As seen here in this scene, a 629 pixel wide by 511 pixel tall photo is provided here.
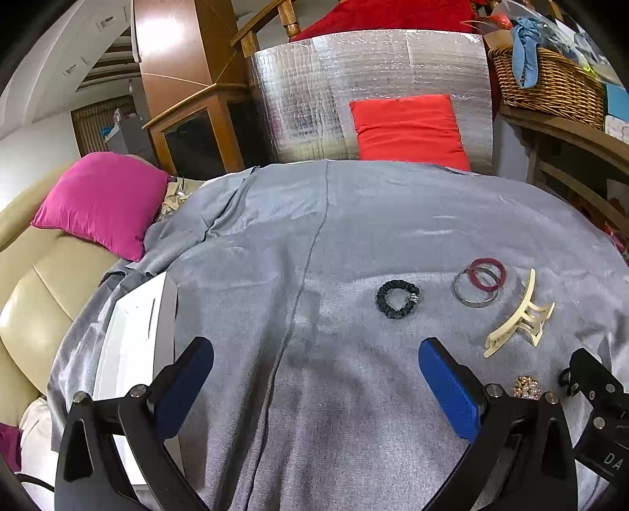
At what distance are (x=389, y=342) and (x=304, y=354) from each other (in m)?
0.091

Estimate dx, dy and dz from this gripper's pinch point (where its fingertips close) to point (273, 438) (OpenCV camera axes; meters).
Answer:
(-0.036, 0.116, 0.045)

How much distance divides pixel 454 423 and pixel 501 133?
1.183m

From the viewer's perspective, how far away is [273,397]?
209 mm

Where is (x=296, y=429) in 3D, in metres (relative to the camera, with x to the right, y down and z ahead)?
(-0.016, 0.141, 0.180)

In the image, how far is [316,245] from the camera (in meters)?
0.421

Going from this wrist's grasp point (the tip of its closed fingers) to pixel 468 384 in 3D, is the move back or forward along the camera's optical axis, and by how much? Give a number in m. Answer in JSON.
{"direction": "back", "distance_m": 0.063}

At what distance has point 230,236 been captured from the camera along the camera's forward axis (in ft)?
1.746

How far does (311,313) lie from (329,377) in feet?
0.315

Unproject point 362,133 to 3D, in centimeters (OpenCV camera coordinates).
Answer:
(17.7, -50.5, 77.7)

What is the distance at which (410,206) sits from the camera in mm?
475

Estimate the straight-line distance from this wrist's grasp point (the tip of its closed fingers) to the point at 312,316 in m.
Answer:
0.167

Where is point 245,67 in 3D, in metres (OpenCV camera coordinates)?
(-0.297, -0.884, 0.743)

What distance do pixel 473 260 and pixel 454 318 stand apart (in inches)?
3.99

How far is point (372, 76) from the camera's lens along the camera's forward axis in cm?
69.6

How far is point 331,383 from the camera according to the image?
0.700 feet

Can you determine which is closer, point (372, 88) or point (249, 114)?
point (372, 88)

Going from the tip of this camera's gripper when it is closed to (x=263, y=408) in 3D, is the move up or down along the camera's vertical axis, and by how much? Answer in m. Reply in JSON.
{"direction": "down", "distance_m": 0.097}

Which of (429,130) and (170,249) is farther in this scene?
(429,130)

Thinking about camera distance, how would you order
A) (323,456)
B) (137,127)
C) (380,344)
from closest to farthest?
(323,456) → (380,344) → (137,127)

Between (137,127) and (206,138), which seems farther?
(137,127)

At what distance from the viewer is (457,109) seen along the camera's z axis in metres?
0.678

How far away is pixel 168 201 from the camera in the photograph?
625 mm

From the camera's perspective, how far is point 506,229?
0.333 m

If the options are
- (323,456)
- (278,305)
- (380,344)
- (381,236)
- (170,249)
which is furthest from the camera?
(170,249)

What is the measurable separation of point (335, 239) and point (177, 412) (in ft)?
1.262

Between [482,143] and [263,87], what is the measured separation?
0.951 meters
